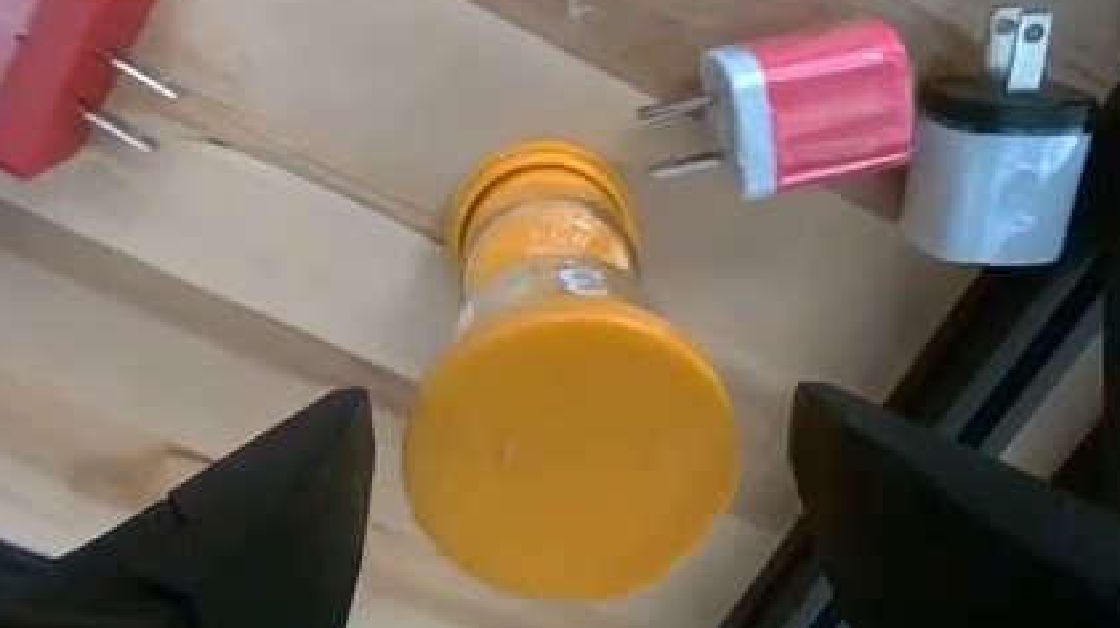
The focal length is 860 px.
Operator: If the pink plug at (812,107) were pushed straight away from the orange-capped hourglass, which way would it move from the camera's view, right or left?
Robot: Right
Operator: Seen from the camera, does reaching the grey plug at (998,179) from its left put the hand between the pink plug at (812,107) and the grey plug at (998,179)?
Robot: Yes
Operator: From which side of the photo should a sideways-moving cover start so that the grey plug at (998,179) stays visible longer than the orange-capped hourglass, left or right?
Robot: Left
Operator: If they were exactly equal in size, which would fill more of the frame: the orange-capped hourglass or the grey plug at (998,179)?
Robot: The orange-capped hourglass
